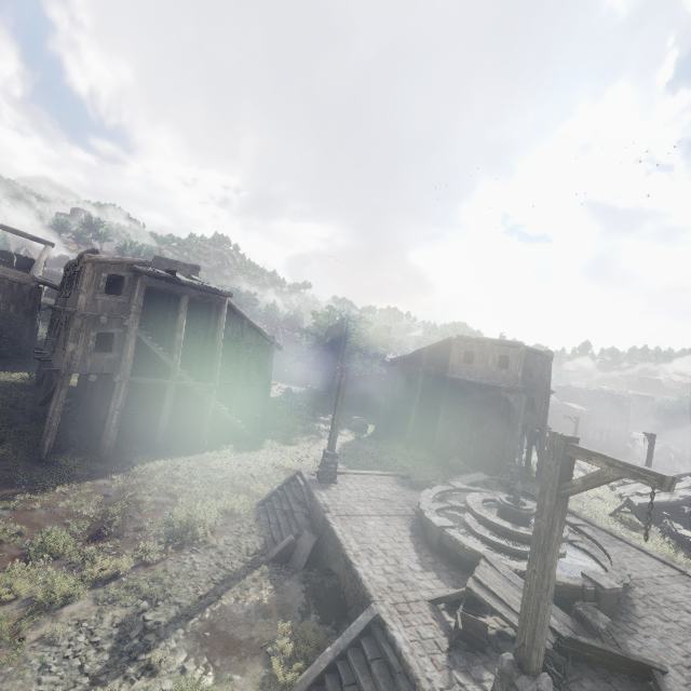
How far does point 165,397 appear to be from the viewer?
733 inches

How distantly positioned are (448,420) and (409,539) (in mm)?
17464

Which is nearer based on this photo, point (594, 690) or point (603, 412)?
point (594, 690)

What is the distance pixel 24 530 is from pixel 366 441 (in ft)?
67.7

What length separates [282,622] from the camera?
8742mm

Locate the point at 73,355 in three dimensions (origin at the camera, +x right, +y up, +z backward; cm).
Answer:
(-1240, -47, -1577)

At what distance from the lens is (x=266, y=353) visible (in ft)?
82.9

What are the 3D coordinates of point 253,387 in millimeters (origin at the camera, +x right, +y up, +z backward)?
(-6588, -2966, -24656)

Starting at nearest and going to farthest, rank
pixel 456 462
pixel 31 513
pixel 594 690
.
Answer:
pixel 594 690 < pixel 31 513 < pixel 456 462

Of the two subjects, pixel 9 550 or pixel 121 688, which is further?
pixel 9 550

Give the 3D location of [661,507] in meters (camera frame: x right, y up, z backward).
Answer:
(18.98, -9.77, -20.77)

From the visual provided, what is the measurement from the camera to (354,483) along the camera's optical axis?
1481cm

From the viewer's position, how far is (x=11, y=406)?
19.2 metres

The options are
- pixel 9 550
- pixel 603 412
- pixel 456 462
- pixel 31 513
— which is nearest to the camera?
pixel 9 550

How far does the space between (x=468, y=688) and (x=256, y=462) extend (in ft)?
49.7

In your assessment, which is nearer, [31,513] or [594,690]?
[594,690]

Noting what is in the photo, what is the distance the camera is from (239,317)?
929 inches

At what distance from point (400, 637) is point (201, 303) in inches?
781

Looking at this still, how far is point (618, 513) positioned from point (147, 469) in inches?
1032

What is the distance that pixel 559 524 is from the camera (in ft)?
17.0

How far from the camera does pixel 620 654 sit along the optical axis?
22.1 ft

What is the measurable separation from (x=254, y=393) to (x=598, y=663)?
21.4 m

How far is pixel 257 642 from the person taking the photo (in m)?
8.04
